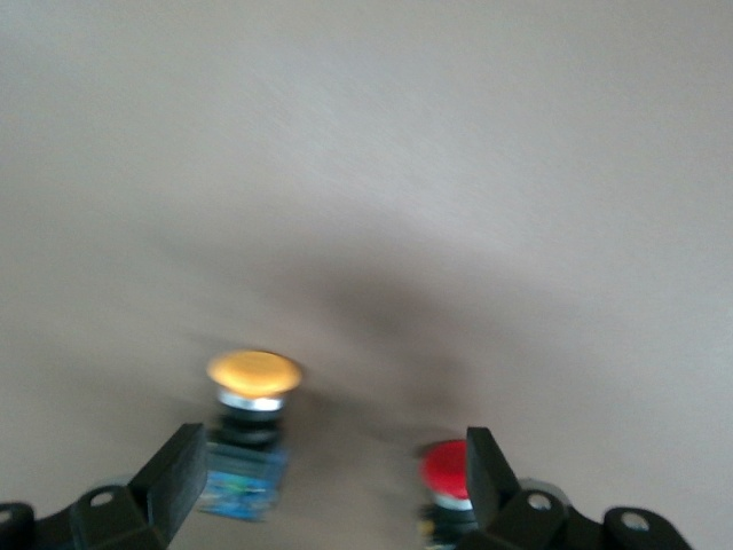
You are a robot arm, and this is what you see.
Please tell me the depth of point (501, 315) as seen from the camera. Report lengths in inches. Depth: 9.0 in.
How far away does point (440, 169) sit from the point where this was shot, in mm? Point (440, 169) sits about 221 mm away.
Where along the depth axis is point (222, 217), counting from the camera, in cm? Approximately 23.0 cm.
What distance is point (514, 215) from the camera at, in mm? It's about 223 mm away.
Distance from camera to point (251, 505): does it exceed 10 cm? yes
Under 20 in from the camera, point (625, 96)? yes
